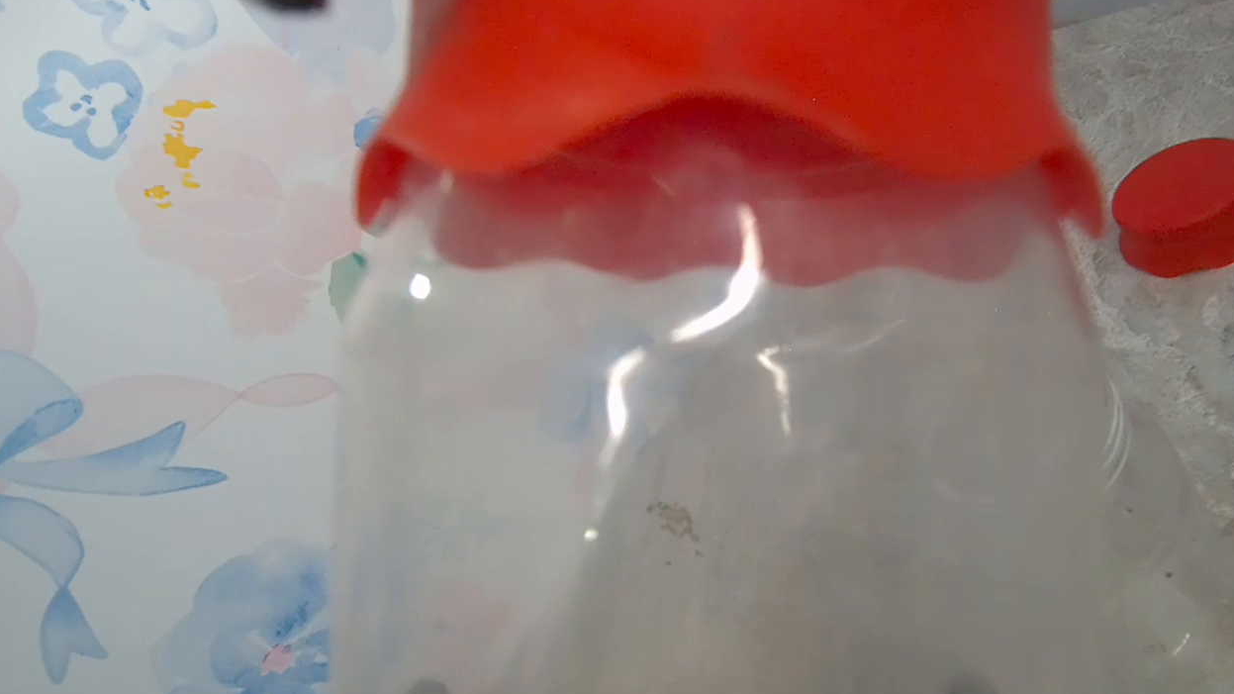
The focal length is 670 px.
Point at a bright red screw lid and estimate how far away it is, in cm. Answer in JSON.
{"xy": [1194, 206], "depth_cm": 33.4}
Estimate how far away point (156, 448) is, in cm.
45.9
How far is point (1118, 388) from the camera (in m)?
0.329
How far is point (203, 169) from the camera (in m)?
0.454
